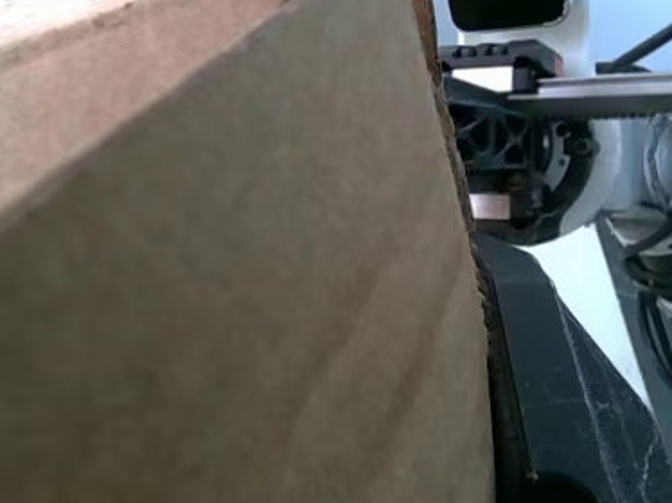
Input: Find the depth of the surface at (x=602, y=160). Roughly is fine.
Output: Approx. 229 mm
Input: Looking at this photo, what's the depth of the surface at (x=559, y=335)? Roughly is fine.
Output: Approx. 69 mm
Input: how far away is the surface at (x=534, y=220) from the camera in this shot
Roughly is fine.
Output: Approx. 211 mm
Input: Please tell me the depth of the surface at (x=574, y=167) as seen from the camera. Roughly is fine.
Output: Approx. 222 mm
